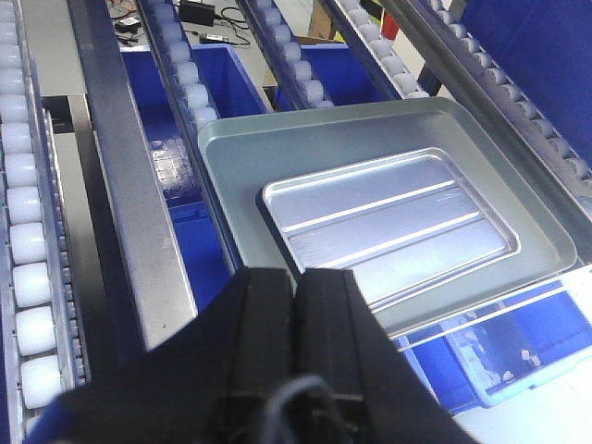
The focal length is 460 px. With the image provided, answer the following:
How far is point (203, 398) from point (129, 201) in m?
0.298

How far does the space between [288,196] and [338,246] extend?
0.208ft

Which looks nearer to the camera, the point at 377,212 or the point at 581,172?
the point at 377,212

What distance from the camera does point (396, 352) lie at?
83 millimetres

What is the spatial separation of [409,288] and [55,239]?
287 mm

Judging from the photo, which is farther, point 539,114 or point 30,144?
point 539,114

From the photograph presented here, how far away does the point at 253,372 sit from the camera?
75 mm

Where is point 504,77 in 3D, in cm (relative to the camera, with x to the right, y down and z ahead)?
(29.6, -16.7, 61.7)

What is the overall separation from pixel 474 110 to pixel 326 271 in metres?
0.546

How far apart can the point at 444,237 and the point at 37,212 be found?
0.352m

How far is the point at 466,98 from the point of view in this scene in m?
0.597

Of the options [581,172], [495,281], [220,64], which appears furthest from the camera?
[220,64]

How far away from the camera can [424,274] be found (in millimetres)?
392

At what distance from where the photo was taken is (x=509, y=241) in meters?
0.444

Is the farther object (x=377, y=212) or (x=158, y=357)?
(x=377, y=212)

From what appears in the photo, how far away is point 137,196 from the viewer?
347 millimetres

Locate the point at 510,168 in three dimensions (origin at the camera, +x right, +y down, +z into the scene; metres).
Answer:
(0.251, -0.037, 0.511)

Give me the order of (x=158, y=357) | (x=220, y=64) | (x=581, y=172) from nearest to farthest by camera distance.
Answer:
(x=158, y=357)
(x=581, y=172)
(x=220, y=64)

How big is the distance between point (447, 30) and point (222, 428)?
68.9 cm

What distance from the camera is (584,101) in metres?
0.571

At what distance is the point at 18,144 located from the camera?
1.319ft

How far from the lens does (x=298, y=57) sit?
58.1 centimetres

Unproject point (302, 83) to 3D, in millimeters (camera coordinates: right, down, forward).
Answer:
(23, -145, 561)
